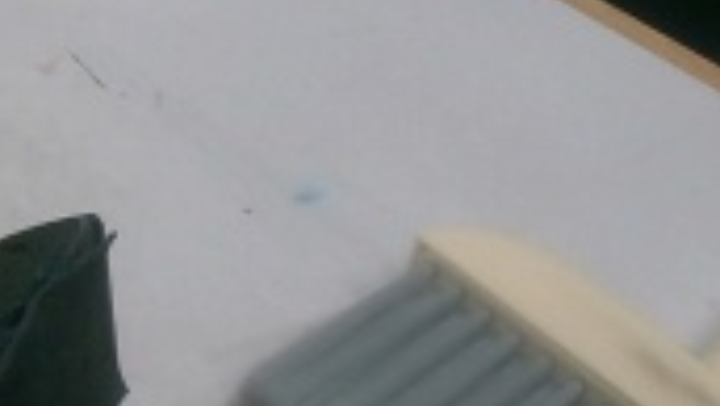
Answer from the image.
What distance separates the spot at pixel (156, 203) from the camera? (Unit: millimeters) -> 256 mm.
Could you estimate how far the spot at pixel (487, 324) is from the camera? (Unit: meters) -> 0.226 m.
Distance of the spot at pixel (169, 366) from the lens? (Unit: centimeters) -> 20.9 cm.
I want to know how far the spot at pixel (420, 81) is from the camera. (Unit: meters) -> 0.369 m.
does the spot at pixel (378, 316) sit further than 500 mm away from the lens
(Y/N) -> N.
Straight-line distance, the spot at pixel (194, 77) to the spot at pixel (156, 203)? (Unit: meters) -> 0.076 m.
